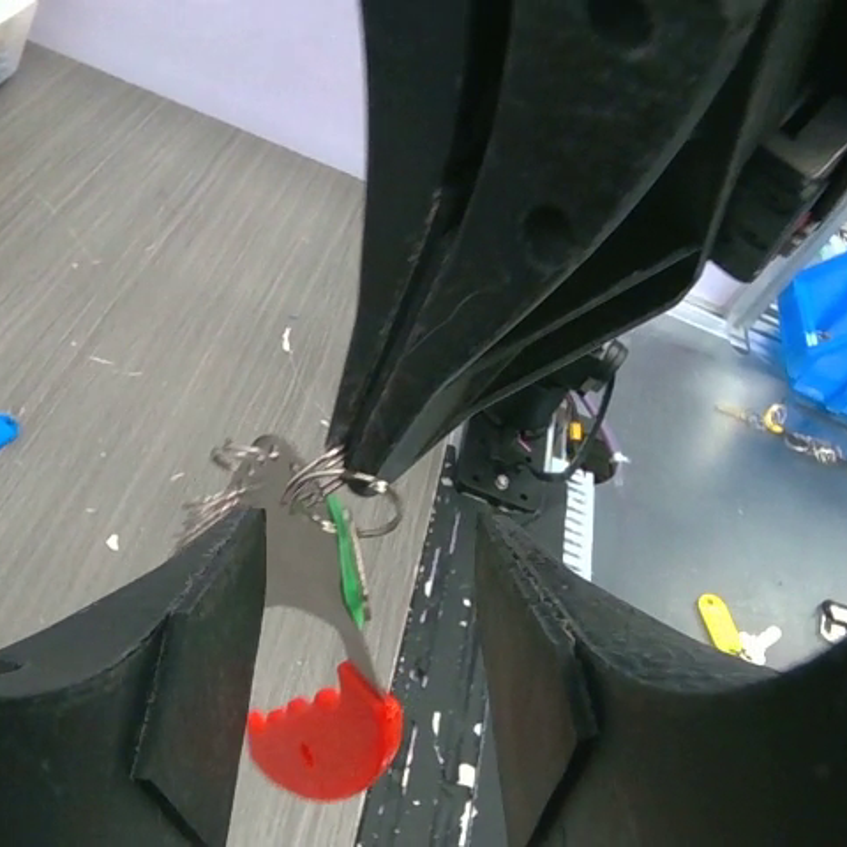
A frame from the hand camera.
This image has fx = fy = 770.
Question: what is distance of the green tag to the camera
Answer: 6.4 inches

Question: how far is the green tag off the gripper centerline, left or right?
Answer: Left by 0.1 inches

